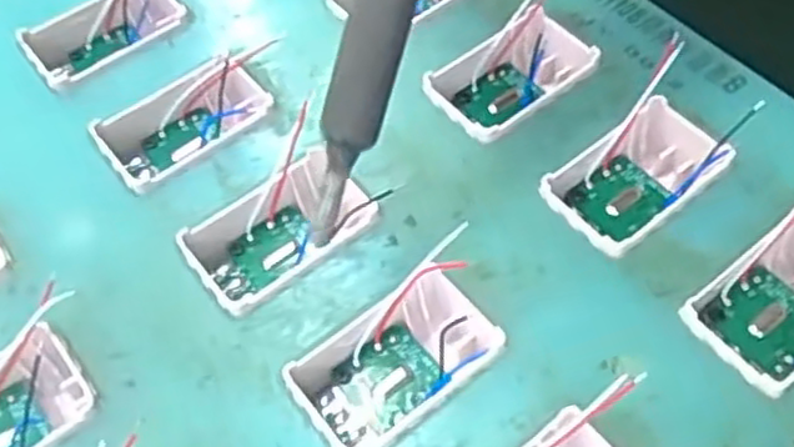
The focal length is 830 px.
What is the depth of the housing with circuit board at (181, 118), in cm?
16.2
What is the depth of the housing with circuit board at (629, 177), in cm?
15.1
